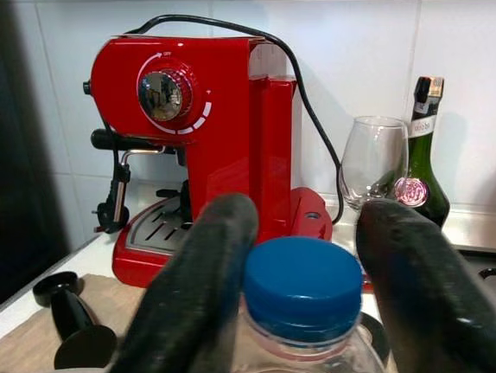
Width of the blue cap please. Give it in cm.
2.7
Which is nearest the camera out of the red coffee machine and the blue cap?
blue cap
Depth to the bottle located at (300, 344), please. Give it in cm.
7.8
